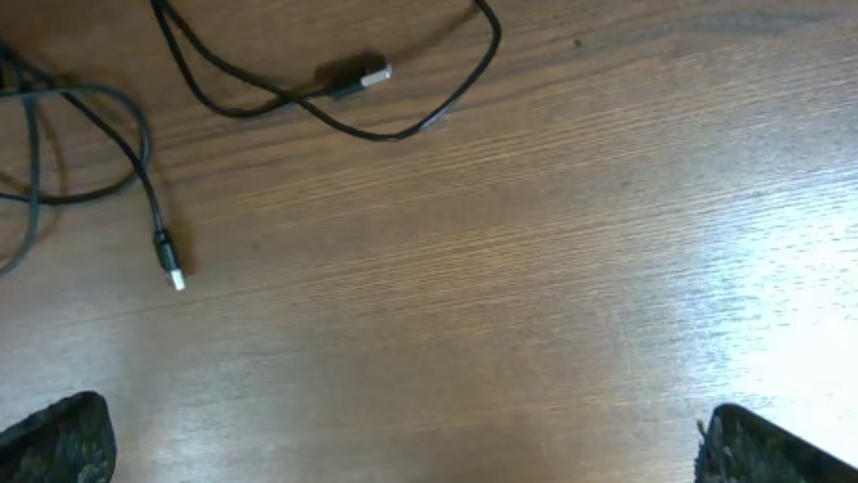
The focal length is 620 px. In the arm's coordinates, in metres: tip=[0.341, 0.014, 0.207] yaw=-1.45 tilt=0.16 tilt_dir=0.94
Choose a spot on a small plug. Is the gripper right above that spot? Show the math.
Small plug: at (167, 256)
Where the gripper would land: (467, 137)
Offset right in the picture: about -0.162 m
Offset up in the picture: about -0.070 m
Picture right, in the arm's axes = (cos(yaw), sin(yaw)) = (cos(-1.45), sin(-1.45)) = (0.121, -0.993)
Picture up, in the arm's axes = (-sin(yaw), cos(yaw)) = (0.993, 0.121)
Move = offset right * picture right + offset up * picture up = -0.162 * (0.121, -0.993) + (-0.070) * (0.993, 0.121) = (-0.089, 0.152) m
Target = tip + move = (0.341, 0.014) + (-0.089, 0.152) = (0.252, 0.166) m
Distance to move = sqrt((-0.089)^2 + 0.152^2) = 0.176 m
Lined up (within 0.02 m)? 0.176 >= 0.02, so no
